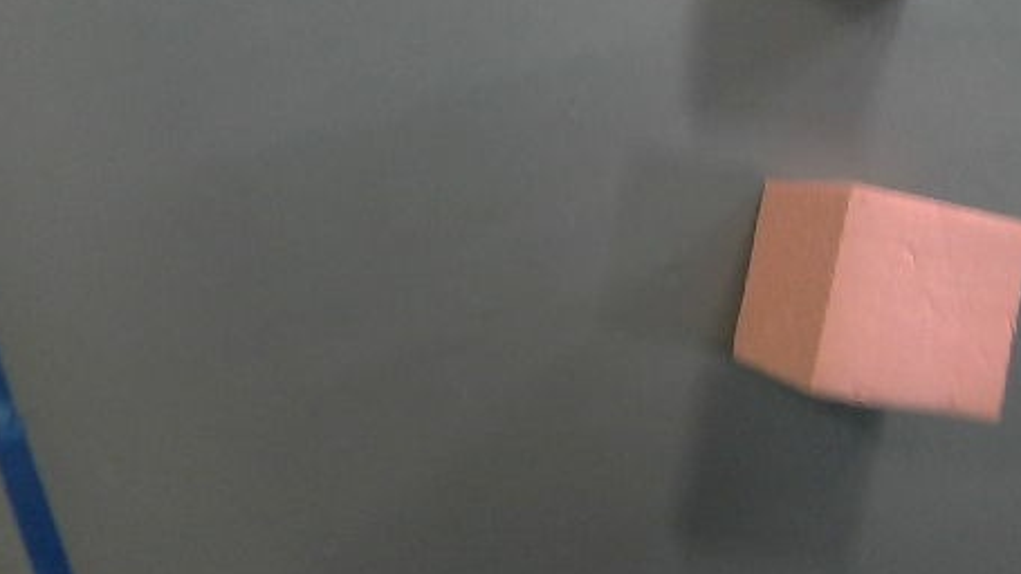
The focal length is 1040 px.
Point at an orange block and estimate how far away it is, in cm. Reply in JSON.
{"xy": [880, 294], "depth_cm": 31.1}
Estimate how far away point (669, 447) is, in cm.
36.0
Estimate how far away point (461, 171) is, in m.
0.343
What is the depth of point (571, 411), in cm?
35.2
